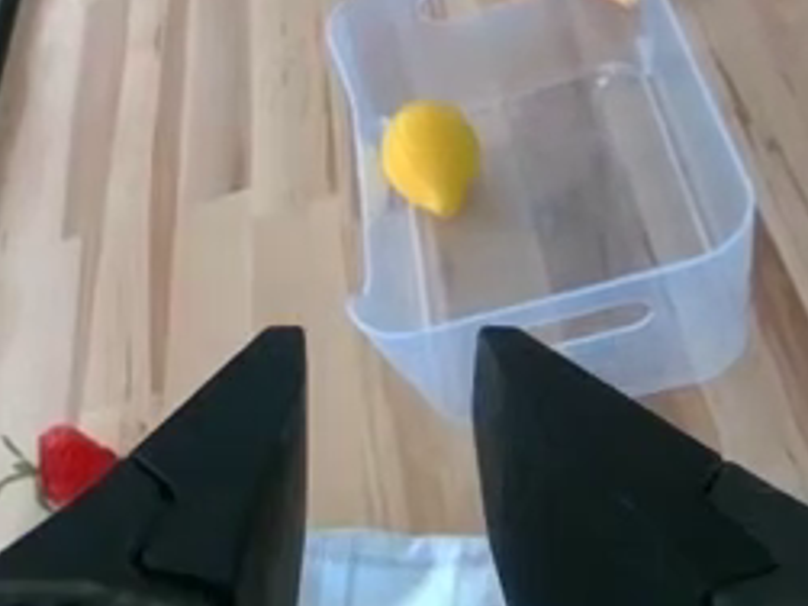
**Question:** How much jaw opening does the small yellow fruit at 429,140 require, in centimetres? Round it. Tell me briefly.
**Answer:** Width-wise, the small yellow fruit at 429,140 comes in at 4 cm.

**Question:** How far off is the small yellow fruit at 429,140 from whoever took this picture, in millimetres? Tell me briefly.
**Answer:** From the lens, the small yellow fruit at 429,140 is about 473 mm away.

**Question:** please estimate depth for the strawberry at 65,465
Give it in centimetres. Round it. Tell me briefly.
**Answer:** From where the picture was taken, the strawberry at 65,465 is about 46 cm away.

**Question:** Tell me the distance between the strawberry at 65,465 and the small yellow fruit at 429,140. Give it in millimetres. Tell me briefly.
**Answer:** The distance from the strawberry at 65,465 to the small yellow fruit at 429,140 is 217 mm.

